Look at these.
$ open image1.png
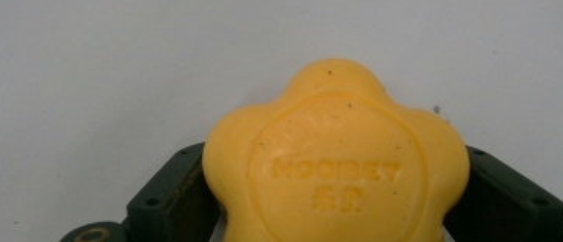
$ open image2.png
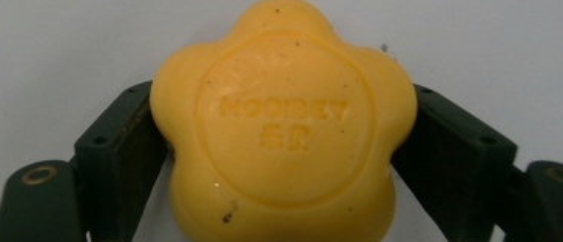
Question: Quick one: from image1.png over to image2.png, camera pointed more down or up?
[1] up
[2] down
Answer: [2] down

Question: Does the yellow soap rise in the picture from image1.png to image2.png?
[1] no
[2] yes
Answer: [2] yes

